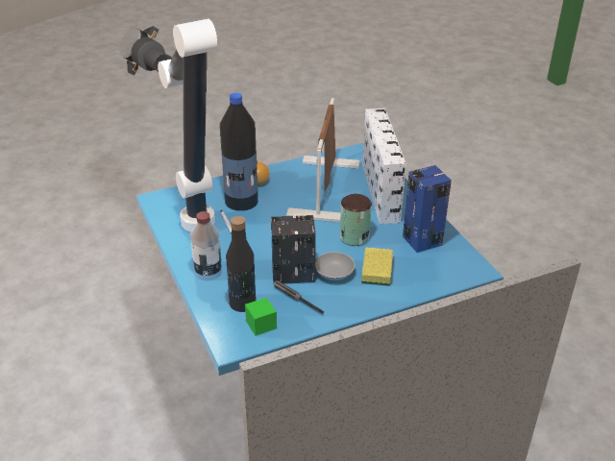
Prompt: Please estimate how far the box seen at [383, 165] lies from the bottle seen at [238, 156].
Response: 1.2 ft

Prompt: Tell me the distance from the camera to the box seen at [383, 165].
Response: 6.2 ft

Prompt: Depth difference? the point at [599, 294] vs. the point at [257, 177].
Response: 2.3 ft

